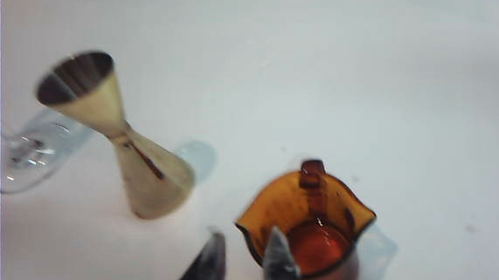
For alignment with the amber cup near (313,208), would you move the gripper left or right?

Right.

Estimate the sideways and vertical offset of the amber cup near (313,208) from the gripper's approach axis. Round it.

Right 2 cm, down 11 cm.

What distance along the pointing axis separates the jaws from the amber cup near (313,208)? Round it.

Roughly 10 cm.

